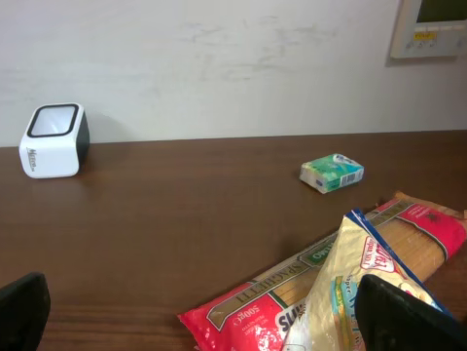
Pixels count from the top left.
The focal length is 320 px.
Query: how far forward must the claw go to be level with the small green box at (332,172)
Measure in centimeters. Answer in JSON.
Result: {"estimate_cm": 34.1}
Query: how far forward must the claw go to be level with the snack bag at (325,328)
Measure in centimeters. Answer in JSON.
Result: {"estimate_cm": 7.7}
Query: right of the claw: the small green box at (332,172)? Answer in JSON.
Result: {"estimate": true}
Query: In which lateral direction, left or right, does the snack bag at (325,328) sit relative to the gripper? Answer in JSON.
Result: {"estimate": "right"}
